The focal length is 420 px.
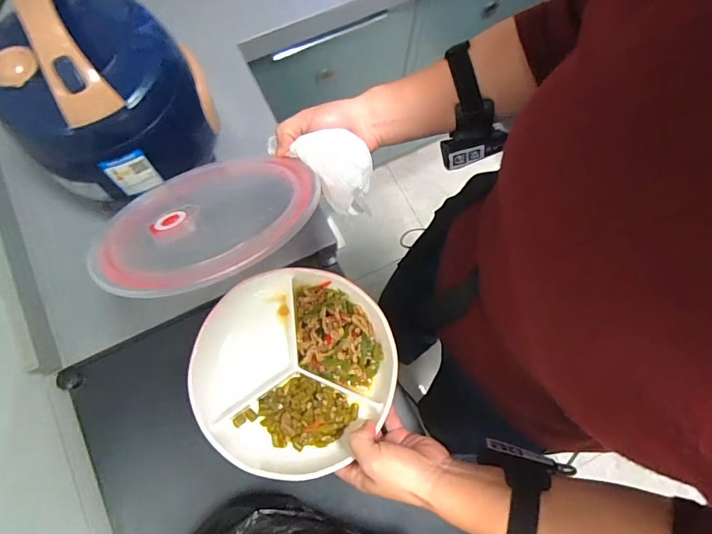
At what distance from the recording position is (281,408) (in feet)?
1.40

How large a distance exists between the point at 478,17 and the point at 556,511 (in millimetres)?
970

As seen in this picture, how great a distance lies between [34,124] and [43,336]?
10.41 inches

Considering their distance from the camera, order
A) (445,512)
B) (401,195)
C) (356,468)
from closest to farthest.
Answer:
1. (445,512)
2. (356,468)
3. (401,195)

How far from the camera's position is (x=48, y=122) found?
40.1cm

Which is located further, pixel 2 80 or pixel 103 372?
pixel 103 372

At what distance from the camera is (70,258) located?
603 mm

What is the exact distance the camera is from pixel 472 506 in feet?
1.12

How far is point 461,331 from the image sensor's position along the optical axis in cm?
42.5

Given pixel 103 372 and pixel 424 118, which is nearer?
pixel 424 118

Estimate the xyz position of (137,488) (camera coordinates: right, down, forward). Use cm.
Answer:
(-27.0, 27.4, 52.0)

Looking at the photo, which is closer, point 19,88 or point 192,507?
point 19,88

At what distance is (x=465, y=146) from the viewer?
1.456 ft

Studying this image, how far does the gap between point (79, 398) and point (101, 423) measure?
4.1cm

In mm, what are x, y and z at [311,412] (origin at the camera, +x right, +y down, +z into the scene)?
(-44, 146, 423)

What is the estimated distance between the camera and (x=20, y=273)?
54.5 cm

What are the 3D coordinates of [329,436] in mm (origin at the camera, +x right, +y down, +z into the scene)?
(-28, 173, 429)

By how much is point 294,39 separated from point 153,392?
59.5 centimetres

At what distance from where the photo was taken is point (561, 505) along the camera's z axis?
0.33 metres

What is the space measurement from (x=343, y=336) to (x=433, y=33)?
777 millimetres

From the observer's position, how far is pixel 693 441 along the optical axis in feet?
0.58

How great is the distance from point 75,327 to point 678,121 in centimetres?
64.2

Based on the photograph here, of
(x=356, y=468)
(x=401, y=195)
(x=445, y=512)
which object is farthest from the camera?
(x=401, y=195)
